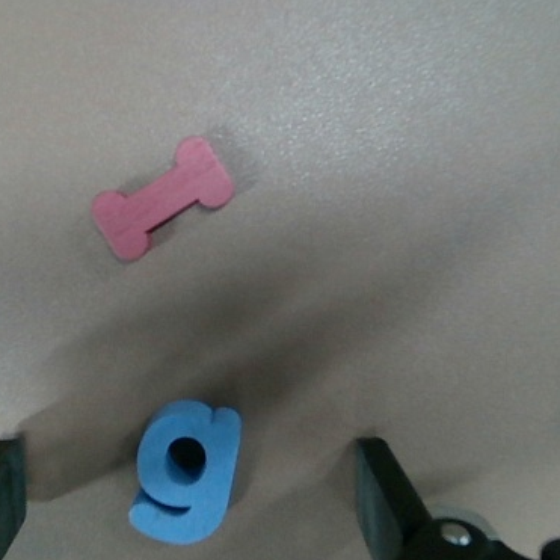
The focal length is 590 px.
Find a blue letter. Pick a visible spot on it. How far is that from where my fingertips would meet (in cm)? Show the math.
Where the fingertips would meet: at (189, 447), depth: about 16.4 cm
Blue letter: at (189, 443), depth: about 14.6 cm
Ahead = object depth - fingertip depth = 14.6 - 16.4 = -1.8 cm
Right of the fingertips: about 0.1 cm
Down from the fingertips: about -0.8 cm
Straight-line distance = sqrt(ahead^2 + right^2 + down^2) = sqrt((-1.8)^2 + 0.1^2 + (-0.8)^2) = 2.0 cm
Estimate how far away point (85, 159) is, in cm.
14.1
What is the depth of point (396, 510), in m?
0.114
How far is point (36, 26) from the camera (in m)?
0.140
